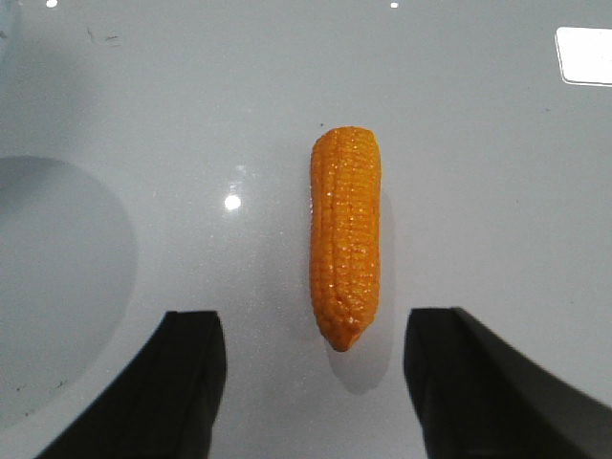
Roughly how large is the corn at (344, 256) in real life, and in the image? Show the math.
Actual size ≈ 13.1 cm
Edge pixels: (344, 350), (346, 127)
Size in the image = √((346 − 344)² + (350 − 127)²) = 223 px
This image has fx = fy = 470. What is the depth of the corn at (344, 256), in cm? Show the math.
Distance from the camera = focal length × actual size / size in the image = 470 × 13.1 / 223 = 27.6 cm
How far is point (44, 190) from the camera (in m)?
0.323
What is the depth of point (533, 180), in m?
0.316
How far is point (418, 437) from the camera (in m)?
0.244
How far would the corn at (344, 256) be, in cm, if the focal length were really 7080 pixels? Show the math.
Distance from the camera = focal length × actual size / size in the image = 7080 × 13.1 / 223 = 415.9 cm
